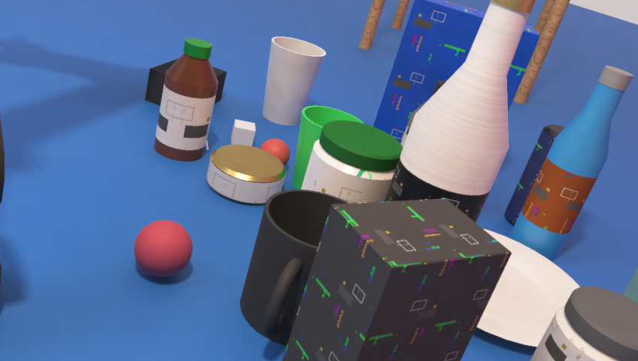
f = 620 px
Operator: Seen from the camera, which is farther off, the ball at pixel (163, 248) or the block at pixel (243, 132)?
Robot: The block sits farther back.
Operator: Seen from the camera, which is farther off, the surface at (485, 98) or the bottle at pixel (571, 169)?
Robot: Looks like the bottle at pixel (571, 169).
Operator: Given the surface at (67, 356) and the surface at (156, 309), return the one farther from the camera.
Robot: I'd go with the surface at (156, 309).
Operator: Of the surface at (302, 120) and the surface at (36, 10), which has the smaller depth?
Robot: Pretty sure it's the surface at (302, 120).
Operator: How far is the surface at (176, 100) from where the picture was taken? Report lengths in inches.
Robot: About 27.2 in.
Operator: Tell me how far into the scene the surface at (457, 149) sits, measured from the camera. Report lengths in inches.
Robot: Looks like 17.8 in.
